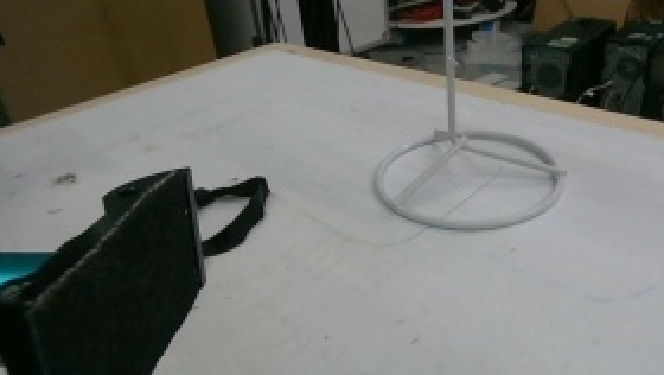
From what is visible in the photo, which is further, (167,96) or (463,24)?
(463,24)

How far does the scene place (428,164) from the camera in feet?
1.328

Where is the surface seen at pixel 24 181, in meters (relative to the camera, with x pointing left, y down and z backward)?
(0.267, -0.006, -0.481)

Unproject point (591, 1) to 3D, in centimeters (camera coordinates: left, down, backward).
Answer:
(-122.4, -88.0, -227.6)

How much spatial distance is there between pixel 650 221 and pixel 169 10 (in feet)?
6.688

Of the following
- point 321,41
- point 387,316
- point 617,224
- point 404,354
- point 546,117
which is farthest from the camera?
point 321,41

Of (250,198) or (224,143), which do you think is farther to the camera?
(224,143)

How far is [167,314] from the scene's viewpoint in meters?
0.082

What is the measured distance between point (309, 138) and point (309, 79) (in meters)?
0.169

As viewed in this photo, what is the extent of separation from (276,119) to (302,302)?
0.899 feet

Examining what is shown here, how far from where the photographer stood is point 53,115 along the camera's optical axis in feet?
2.231

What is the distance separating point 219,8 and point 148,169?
2183 mm

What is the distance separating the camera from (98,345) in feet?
0.218

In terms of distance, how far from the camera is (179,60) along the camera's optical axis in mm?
2119

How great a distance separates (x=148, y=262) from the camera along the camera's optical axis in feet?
0.256

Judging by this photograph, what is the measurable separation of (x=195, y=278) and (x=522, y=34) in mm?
3026

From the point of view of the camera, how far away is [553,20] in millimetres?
2508

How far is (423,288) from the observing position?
28.4 centimetres

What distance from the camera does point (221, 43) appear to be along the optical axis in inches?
100.81

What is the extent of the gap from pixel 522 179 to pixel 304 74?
34.8 cm

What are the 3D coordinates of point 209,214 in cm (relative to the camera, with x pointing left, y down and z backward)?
(8.7, 1.9, -38.4)

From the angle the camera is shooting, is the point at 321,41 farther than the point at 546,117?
Yes

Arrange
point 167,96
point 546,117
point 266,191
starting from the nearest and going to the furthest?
point 266,191
point 546,117
point 167,96
